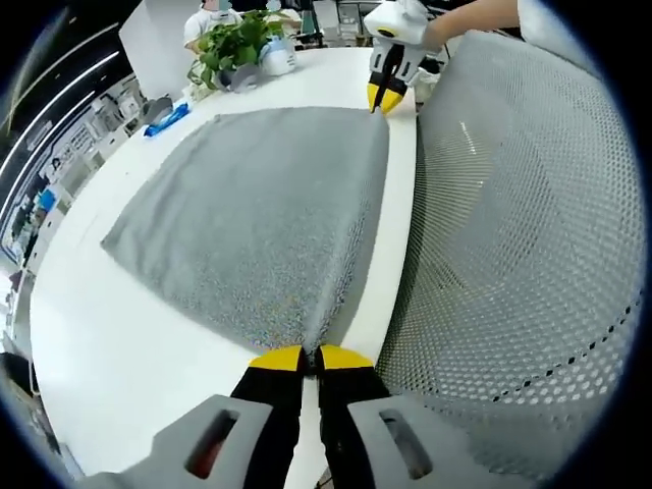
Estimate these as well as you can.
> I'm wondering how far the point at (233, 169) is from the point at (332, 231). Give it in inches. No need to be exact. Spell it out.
Six inches.
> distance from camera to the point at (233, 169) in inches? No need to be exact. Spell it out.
Nine inches.
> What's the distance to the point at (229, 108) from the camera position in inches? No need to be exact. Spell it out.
Sixteen inches.
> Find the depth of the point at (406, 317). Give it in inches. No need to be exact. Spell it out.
Five inches.
